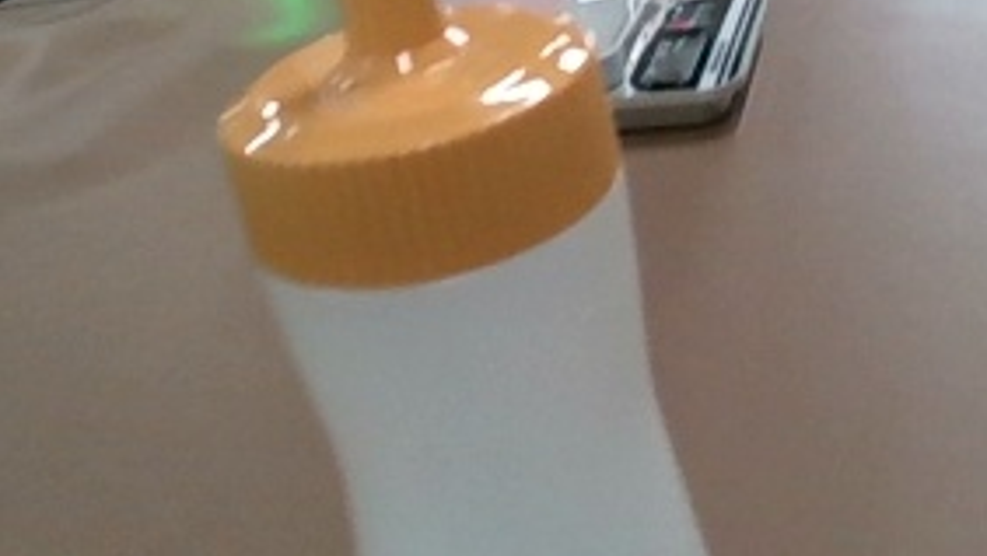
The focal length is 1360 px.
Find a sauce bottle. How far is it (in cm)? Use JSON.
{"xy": [488, 498], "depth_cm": 18.4}
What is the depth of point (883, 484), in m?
0.338
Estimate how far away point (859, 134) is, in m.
0.552
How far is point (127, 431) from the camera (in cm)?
42.2
